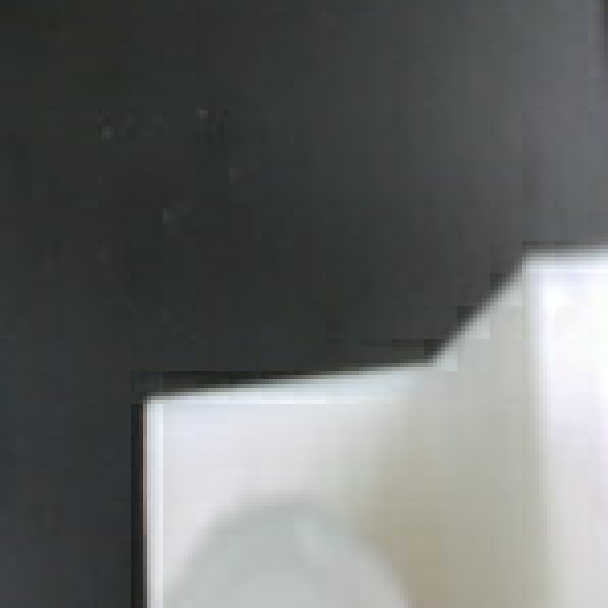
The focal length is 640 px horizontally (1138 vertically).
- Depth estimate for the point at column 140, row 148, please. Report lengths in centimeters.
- 14.5 centimeters
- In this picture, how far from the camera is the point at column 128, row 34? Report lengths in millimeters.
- 148 millimeters
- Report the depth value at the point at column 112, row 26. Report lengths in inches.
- 5.8 inches
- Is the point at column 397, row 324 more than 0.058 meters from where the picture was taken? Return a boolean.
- True
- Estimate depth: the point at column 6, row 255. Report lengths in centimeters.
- 14.1 centimeters
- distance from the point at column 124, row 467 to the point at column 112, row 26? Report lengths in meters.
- 0.057 meters
